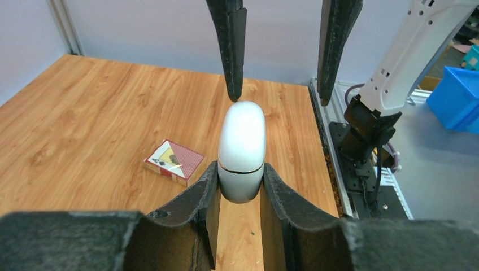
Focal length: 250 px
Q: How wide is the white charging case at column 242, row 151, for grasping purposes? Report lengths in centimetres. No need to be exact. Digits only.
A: 2
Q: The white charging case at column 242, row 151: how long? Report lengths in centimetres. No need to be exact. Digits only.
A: 5
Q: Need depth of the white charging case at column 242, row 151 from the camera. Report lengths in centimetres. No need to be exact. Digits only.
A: 11
